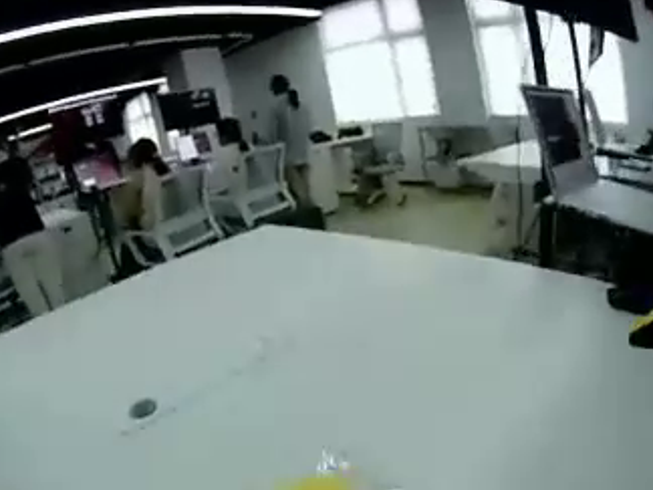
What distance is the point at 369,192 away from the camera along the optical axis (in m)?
4.964

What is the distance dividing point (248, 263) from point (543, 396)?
29.06 inches

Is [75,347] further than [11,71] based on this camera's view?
No

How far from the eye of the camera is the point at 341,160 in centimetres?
493.3

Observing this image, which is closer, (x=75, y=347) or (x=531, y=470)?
(x=531, y=470)

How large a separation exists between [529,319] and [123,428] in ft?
1.952

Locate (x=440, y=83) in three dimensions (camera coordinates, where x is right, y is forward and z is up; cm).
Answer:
(145.0, 491.1, 200.7)

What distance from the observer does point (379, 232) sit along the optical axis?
3803mm

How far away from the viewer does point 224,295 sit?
83.0 cm

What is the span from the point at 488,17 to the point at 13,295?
5.414 metres

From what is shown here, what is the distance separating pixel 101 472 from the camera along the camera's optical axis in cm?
37.2

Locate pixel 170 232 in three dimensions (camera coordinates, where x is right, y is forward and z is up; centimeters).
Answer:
(-98.4, 259.5, 9.4)

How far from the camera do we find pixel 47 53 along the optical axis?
413.3cm

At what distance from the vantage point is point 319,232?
3.847 ft

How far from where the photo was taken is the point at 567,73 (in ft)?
12.767

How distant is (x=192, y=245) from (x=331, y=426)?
2500 mm

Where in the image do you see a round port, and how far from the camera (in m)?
[144,410], 0.485 m

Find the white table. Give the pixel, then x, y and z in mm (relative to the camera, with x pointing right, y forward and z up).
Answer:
[484, 376], at (201, 487, -152)
